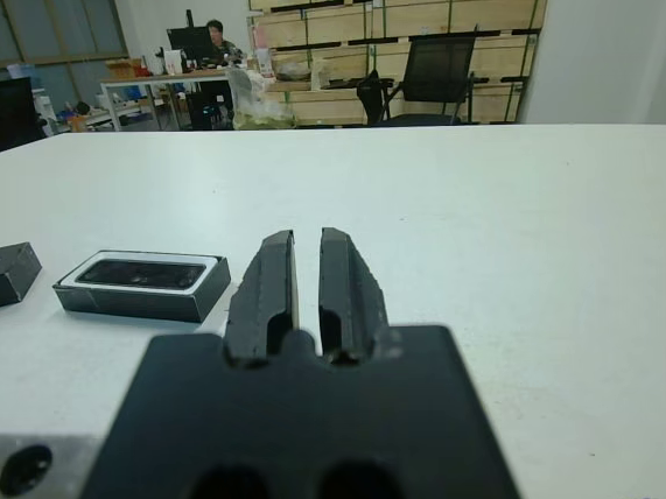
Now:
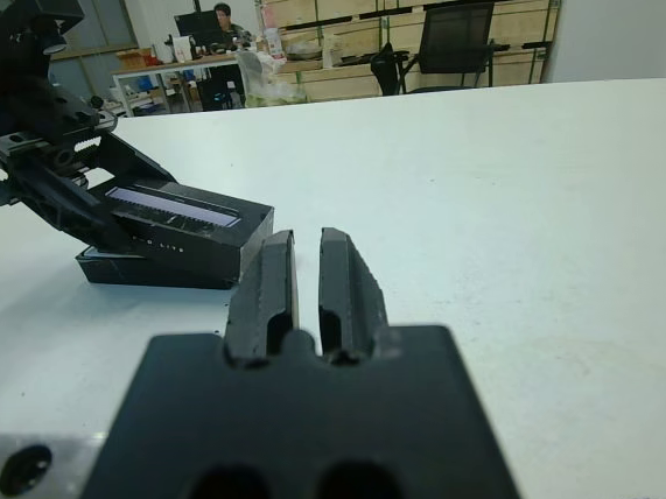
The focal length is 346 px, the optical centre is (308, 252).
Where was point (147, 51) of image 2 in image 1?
[137, 62]
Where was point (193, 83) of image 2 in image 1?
[182, 95]
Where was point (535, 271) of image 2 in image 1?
[486, 316]
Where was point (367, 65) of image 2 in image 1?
[354, 90]
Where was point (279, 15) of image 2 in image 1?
[270, 36]
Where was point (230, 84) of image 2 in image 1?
[219, 98]
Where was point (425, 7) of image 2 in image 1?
[410, 38]
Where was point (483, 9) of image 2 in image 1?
[465, 43]
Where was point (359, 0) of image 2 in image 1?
[348, 27]
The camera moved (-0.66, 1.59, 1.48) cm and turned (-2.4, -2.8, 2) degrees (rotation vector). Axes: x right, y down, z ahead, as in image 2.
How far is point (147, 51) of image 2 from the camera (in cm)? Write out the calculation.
In image 1: (137, 62)
Lens distortion: small
Corrected for the turn = (137, 62) rotated by (2.4, 2.8, -2) degrees = (147, 53)
Shift in y = 53 - 51 = 2 px, too small to triangulate
Depth by eye ≈ 358.4 cm
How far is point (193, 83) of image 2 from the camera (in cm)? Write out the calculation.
In image 1: (182, 95)
Lens distortion: small
Corrected for the turn = (182, 95) rotated by (2.4, 2.8, -2) degrees = (193, 84)
Shift in y = 84 - 83 = 1 px, too small to triangulate
Depth by eye ≈ 386.0 cm
